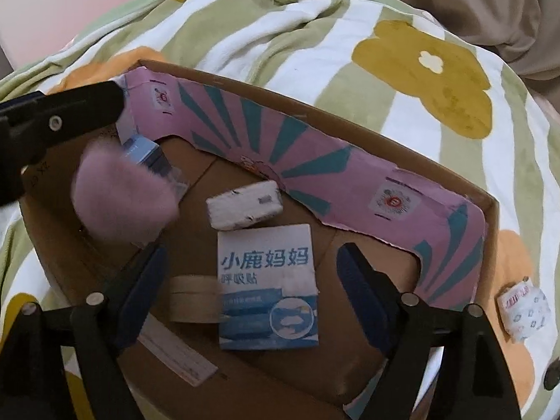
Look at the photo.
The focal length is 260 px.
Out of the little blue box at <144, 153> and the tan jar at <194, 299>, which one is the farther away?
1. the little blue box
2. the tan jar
1.
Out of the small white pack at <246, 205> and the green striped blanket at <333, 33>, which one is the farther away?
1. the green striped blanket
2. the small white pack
1.
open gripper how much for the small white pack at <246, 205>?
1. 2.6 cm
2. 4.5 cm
1.
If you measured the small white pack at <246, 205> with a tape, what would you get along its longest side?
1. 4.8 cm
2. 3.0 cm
1.
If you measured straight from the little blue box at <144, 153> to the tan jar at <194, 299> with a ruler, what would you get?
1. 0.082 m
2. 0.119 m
2.
